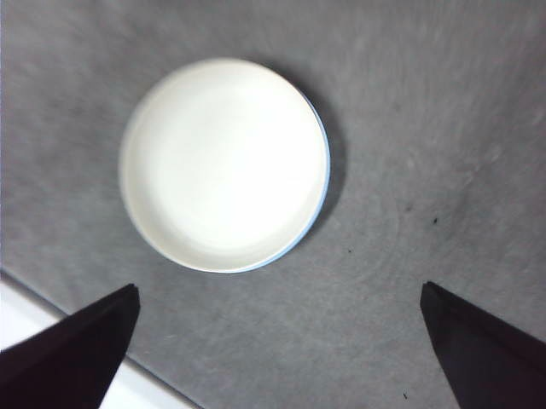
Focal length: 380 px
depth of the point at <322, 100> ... 14.9 inches
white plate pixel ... <223, 164>
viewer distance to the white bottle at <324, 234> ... not in frame
